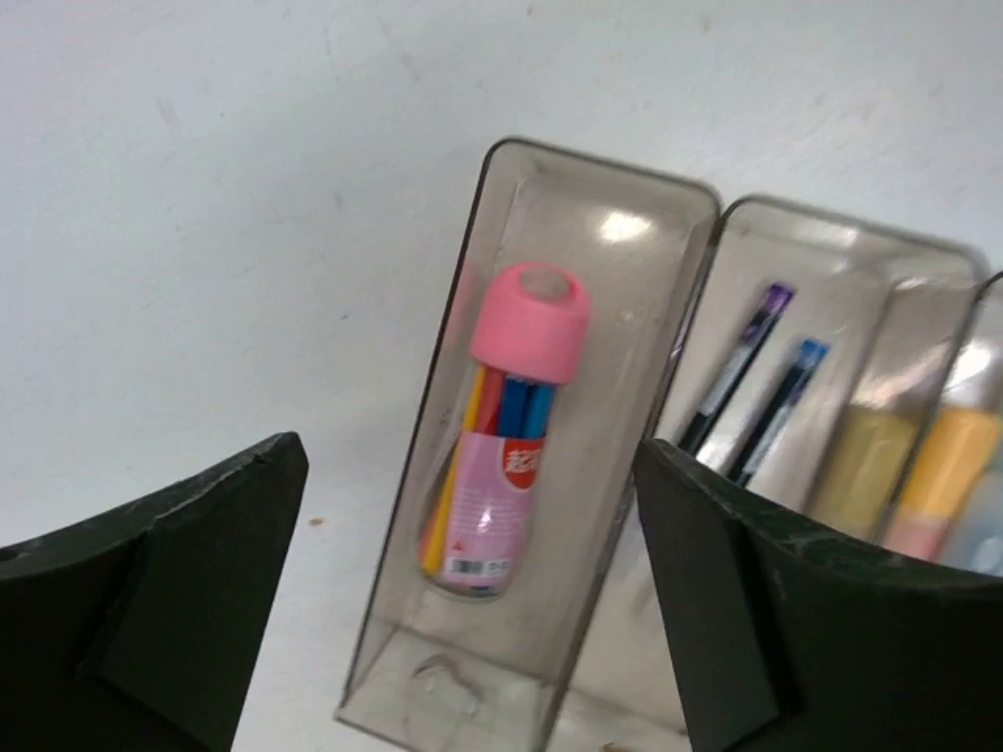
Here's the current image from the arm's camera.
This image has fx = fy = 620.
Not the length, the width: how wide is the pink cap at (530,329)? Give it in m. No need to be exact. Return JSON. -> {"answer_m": 0.04}
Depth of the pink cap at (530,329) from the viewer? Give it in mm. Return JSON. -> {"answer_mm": 227}
